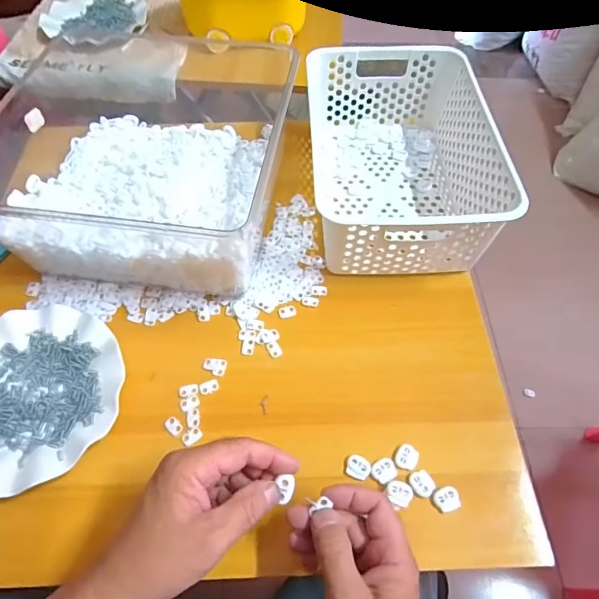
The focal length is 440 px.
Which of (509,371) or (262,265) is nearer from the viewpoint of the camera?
(262,265)

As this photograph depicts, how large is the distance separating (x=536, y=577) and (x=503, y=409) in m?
0.57

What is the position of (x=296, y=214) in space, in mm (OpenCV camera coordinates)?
(-4, -110, 570)

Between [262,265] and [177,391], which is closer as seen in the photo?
[177,391]

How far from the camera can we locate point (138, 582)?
10.15 inches

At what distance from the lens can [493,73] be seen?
1649 millimetres

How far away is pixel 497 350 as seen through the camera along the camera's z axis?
102.6 centimetres

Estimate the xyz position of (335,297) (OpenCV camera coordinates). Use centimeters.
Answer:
(4.1, -0.2, 49.7)

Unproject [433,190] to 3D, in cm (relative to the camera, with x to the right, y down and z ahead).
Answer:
(18.0, -14.5, 58.8)

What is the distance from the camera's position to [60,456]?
0.40m

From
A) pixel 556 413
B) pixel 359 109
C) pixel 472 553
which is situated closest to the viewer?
pixel 472 553

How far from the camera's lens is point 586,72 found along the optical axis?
4.649 ft

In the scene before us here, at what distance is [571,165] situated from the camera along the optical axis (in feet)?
4.21

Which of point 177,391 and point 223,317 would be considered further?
point 223,317

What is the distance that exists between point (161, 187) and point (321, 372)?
276 mm

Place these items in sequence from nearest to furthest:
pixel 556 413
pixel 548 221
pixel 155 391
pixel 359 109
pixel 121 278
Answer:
pixel 155 391, pixel 121 278, pixel 359 109, pixel 556 413, pixel 548 221

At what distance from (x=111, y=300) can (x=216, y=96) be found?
2.066 ft

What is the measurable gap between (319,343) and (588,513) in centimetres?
79.4

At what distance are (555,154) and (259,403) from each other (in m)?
1.39

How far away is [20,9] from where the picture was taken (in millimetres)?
893

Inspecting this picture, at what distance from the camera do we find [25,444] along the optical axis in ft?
1.35

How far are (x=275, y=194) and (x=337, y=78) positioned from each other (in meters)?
0.18

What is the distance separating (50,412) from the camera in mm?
424
